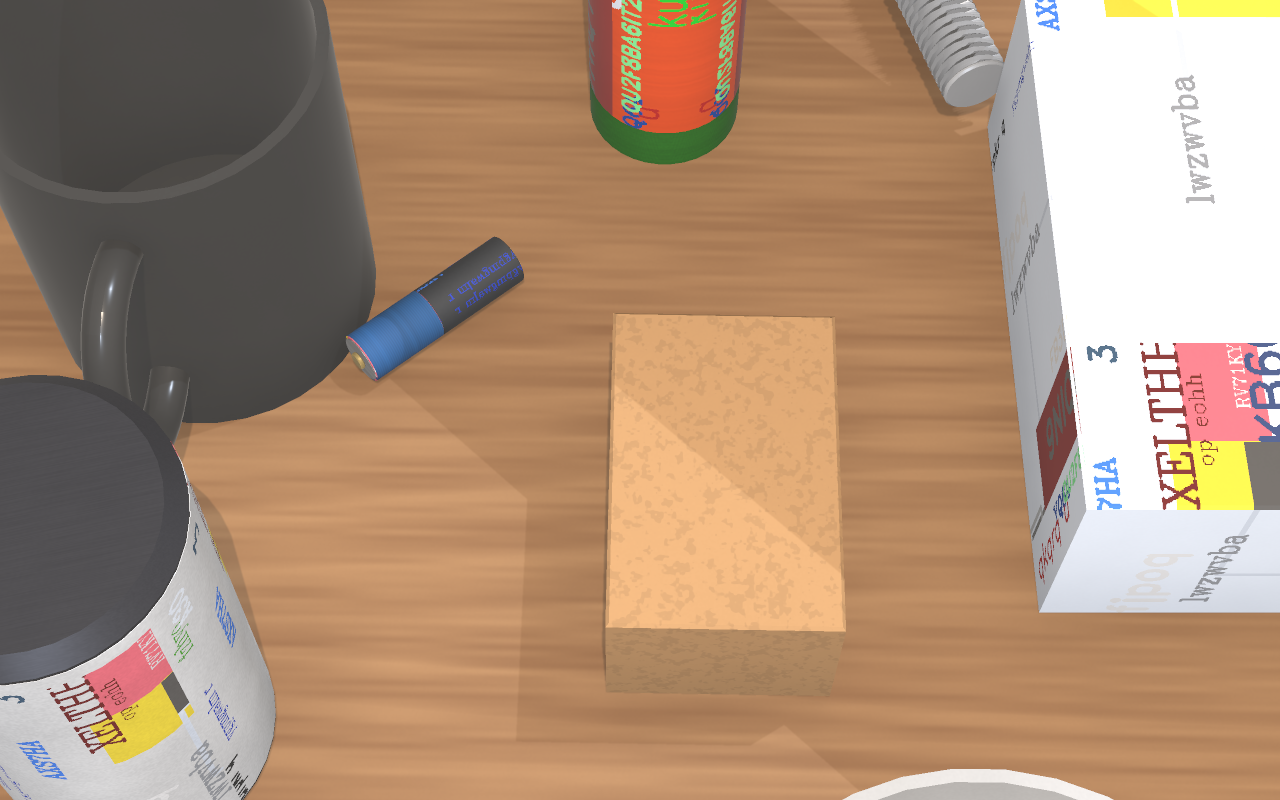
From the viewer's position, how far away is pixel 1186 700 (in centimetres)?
50.4

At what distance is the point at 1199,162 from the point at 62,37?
0.939 feet

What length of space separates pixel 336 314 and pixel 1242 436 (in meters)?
0.228

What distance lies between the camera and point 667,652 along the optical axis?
479 mm

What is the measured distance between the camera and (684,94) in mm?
552

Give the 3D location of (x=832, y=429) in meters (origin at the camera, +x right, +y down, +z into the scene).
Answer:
(0.046, 0.007, 0.490)

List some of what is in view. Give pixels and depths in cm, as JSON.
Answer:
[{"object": "box", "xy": [724, 506], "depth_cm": 48.0}]

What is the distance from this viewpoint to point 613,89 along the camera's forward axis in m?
0.559

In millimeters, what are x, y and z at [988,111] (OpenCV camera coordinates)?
(101, -84, 590)

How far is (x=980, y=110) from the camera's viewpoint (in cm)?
59.0

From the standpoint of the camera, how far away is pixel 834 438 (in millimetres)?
489

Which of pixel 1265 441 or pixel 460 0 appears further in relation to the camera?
pixel 460 0

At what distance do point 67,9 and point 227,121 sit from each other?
0.219ft

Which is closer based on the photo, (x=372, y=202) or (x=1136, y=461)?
(x=1136, y=461)

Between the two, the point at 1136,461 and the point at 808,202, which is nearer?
the point at 1136,461

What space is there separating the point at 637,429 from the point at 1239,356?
0.143 meters

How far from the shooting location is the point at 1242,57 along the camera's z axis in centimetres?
52.3

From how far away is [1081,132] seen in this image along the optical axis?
511mm
